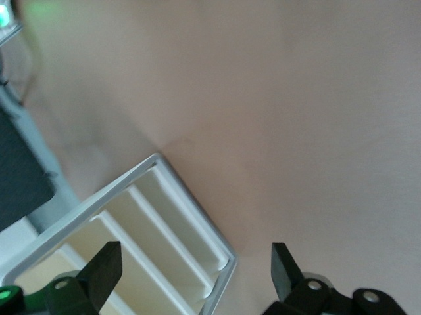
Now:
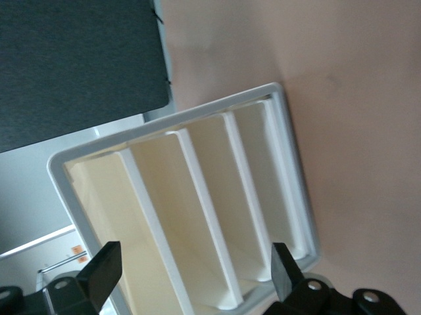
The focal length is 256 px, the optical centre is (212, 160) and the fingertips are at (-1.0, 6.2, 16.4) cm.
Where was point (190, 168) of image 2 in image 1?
[119, 237]
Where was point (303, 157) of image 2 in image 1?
[195, 195]
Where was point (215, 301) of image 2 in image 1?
out of view
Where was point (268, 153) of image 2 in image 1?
[171, 203]
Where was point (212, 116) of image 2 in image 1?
[120, 193]
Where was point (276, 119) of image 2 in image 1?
[166, 178]
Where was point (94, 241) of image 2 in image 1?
out of view
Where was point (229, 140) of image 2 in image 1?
[139, 204]
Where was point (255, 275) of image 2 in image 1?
[201, 294]
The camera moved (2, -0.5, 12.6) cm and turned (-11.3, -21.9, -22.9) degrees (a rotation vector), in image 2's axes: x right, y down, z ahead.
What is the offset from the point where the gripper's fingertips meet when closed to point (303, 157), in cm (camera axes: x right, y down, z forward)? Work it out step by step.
Match in image 1: (195, 195)
Lens distortion: small, but the shift is too small to rely on once the turn is undone
Estimated depth ≈ 35.9 cm
Right of the camera = (x − centre x) × depth ÷ focal length = (303 − 212) × 35.9 ÷ 256 = 12.8 cm
Down from the camera = (y − centre y) × depth ÷ focal length = (157 − 160) × 35.9 ÷ 256 = -0.4 cm
From the fingertips = (right, down, depth) − fingertips = (12.8, -0.4, 35.9) − (-1.0, 6.2, 16.4) = (13.8, -6.6, 19.5) cm
Would closing now pinch that exact spot? no
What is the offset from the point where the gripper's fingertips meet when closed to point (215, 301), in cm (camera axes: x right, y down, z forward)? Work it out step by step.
Match in image 1: out of view, so can't triangulate
Estimated depth ≈ 35.9 cm
Right of the camera ≈ 0.4 cm
Down from the camera ≈ 20.1 cm
From the fingertips = (right, down, depth) − fingertips = (0.4, 20.1, 35.9) − (-1.0, 6.2, 16.4) = (1.4, 13.9, 19.5) cm
Would closing now pinch that exact spot? no
